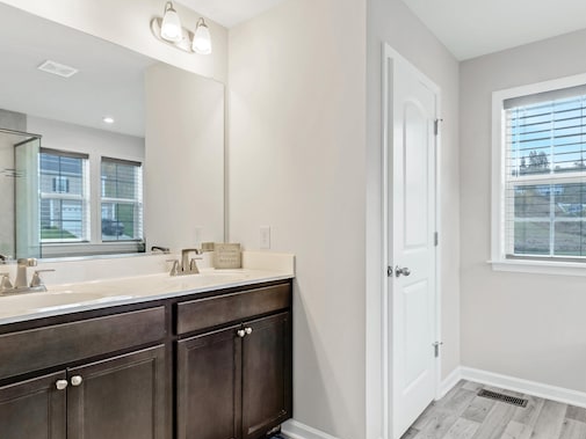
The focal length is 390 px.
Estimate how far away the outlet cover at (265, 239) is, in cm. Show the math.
Edge pixels: (265, 225), (265, 249)
Actual span ≈ 14.0 cm
Apparent span = 249 - 225 = 24 px
Distance = focal length × actual span / apparent span = 390 × 14.0 / 24 = 227.5 cm
